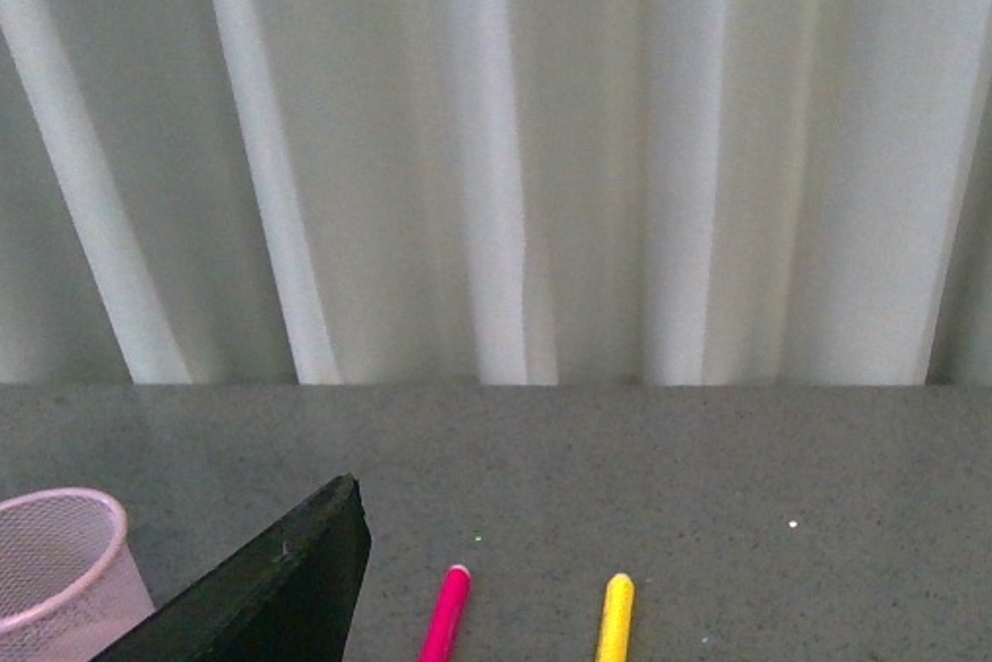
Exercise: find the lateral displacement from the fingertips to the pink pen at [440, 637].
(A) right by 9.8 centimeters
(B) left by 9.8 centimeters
(B)
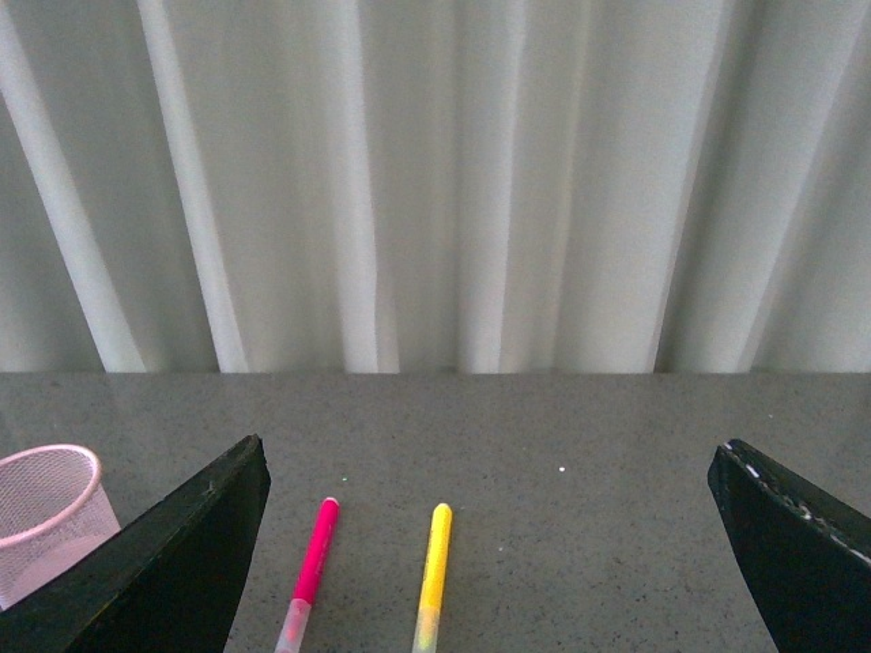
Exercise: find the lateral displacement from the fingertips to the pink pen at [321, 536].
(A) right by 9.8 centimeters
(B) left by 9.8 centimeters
(B)
